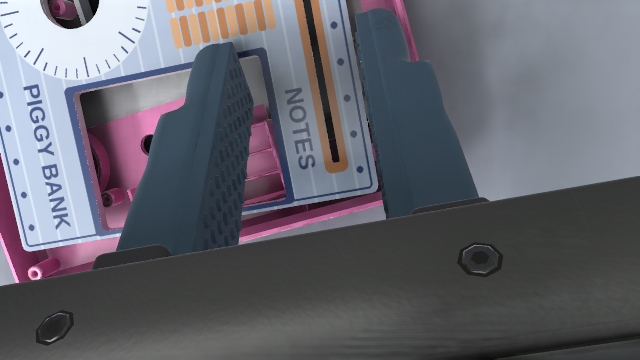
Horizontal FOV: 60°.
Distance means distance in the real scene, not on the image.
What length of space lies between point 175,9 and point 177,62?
0.015 metres

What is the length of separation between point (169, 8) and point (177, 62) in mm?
15

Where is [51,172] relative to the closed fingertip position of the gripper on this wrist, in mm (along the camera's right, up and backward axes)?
(-74, -30, -14)

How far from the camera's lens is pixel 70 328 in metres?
0.066

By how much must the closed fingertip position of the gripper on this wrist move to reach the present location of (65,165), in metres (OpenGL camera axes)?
(-0.070, -0.028, -0.013)

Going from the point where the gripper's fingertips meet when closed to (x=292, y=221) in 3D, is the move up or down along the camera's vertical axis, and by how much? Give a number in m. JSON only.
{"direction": "down", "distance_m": 0.044}

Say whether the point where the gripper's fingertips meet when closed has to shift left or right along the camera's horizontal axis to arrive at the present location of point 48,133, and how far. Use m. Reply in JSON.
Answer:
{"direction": "left", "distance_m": 0.074}

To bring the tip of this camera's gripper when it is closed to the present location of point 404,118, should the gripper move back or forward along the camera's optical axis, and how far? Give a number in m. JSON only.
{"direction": "back", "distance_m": 0.047}

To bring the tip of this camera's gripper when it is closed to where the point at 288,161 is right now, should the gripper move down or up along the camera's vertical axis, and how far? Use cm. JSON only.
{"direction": "down", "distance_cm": 2.7}

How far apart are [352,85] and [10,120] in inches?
3.97

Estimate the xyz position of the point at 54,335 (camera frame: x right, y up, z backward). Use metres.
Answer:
(-0.031, -0.018, -0.065)

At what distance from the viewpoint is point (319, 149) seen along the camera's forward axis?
0.506 feet

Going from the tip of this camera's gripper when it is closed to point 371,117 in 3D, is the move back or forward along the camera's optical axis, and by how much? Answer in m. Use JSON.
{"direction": "back", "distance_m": 0.040}

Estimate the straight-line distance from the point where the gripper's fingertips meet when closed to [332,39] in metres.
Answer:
0.010

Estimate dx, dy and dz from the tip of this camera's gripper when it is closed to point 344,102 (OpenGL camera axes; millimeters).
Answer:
(12, -11, -3)

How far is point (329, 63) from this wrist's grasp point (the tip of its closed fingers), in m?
0.008

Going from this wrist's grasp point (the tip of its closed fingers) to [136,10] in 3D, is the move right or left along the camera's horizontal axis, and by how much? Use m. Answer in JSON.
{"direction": "left", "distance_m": 0.047}

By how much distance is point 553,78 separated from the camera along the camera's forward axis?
15.9cm

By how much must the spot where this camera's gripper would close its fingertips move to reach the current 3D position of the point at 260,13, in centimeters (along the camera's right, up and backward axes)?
(-1.1, 1.3, -0.3)

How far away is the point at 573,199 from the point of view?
64 millimetres
